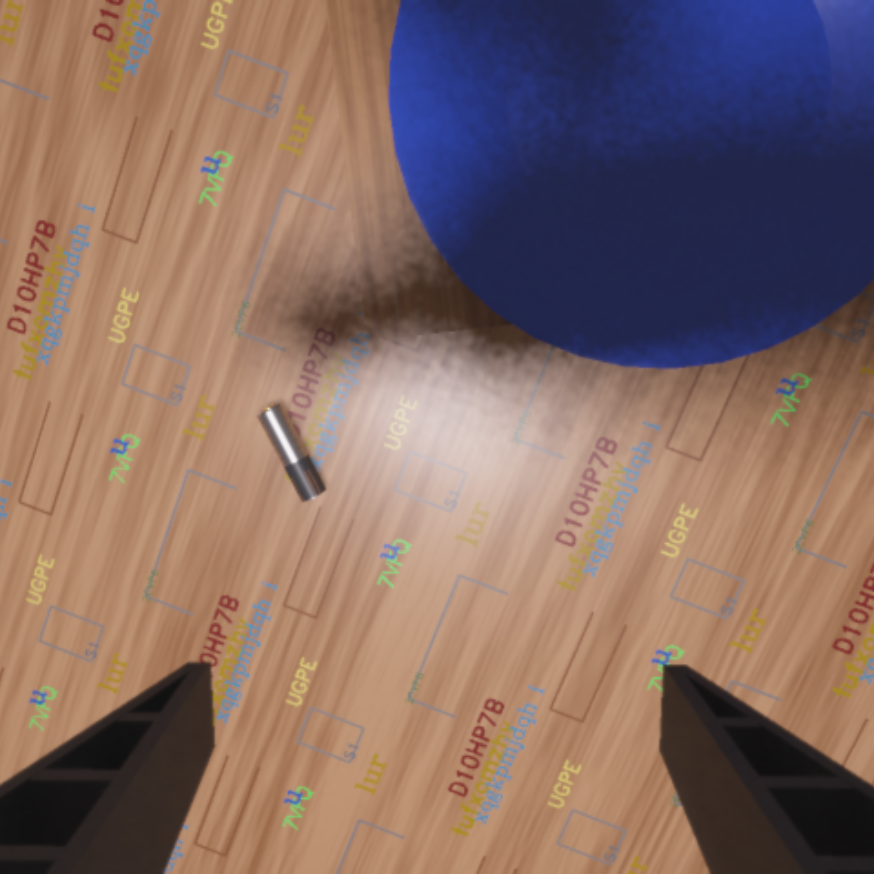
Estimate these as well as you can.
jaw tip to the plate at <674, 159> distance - 35.3cm
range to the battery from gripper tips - 31.7cm
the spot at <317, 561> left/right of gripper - left
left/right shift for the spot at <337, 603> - 5.1cm left
